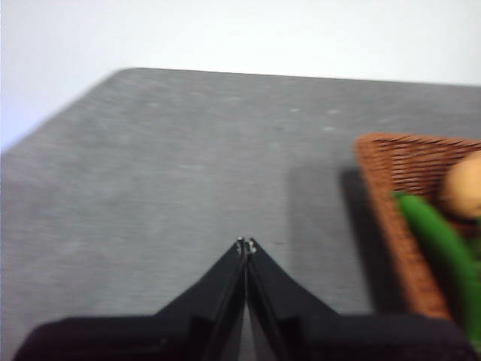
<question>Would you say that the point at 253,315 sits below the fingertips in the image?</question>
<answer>yes</answer>
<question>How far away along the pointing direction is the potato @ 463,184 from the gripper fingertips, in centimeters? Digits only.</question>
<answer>17.7</answer>
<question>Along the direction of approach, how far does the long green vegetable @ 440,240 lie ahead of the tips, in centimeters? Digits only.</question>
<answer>12.4</answer>
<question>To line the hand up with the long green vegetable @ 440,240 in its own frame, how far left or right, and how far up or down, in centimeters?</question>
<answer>14.7 to the right, 6.3 down</answer>
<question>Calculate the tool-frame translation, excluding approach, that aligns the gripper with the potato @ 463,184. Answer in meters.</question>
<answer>0.190 to the right, 0.038 down</answer>
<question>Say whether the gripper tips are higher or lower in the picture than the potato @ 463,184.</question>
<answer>lower</answer>
